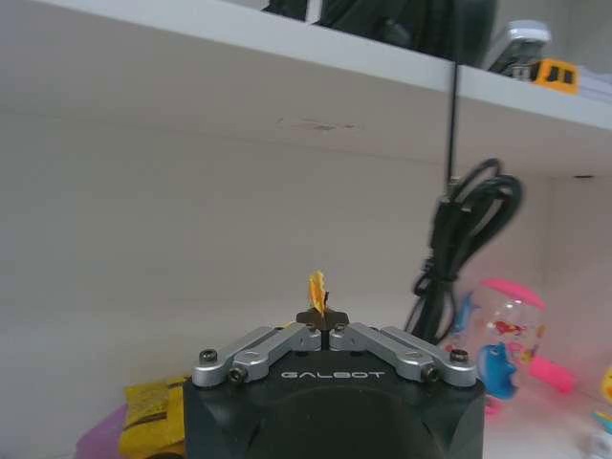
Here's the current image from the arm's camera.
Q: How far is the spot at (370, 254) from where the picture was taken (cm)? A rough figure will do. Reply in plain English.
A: In this image, the depth of the spot at (370, 254) is roughly 47 cm.
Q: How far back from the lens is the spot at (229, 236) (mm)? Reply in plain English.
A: The spot at (229, 236) appears at a camera distance of 411 mm.
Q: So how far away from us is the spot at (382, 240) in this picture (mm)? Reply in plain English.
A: The estimated depth of the spot at (382, 240) from the camera is 478 mm.
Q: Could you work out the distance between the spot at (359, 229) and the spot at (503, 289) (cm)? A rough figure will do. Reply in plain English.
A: Between the spot at (359, 229) and the spot at (503, 289), the distance is 22 cm.
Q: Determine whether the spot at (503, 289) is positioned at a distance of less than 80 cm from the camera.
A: yes
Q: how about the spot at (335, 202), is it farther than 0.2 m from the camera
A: yes
